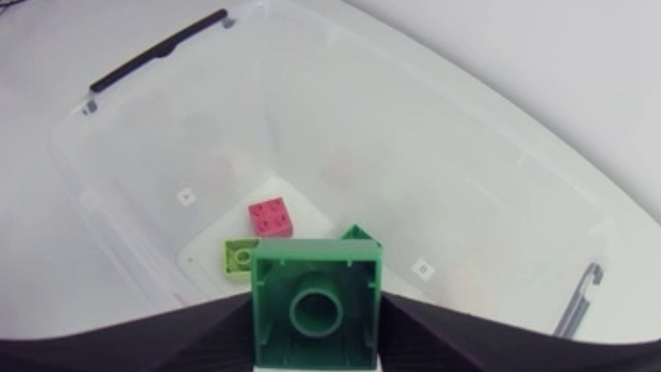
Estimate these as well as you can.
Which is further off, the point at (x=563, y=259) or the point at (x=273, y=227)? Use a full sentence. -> Looking at the point at (x=563, y=259) and the point at (x=273, y=227), the one further back is the point at (x=273, y=227).
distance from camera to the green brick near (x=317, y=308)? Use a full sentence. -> The green brick near (x=317, y=308) is at a depth of 9.9 cm.
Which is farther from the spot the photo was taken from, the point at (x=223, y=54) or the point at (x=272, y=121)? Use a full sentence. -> As for the point at (x=223, y=54) and the point at (x=272, y=121), the farther away is the point at (x=272, y=121).
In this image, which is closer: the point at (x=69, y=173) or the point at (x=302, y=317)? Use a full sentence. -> Depth-wise, of the point at (x=69, y=173) and the point at (x=302, y=317), the nearer is the point at (x=302, y=317).
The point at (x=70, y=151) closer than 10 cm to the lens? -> nope
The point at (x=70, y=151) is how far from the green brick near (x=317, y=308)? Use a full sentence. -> In the real scene, the green brick near (x=317, y=308) and the point at (x=70, y=151) are separated by 17.8 cm, point to point.
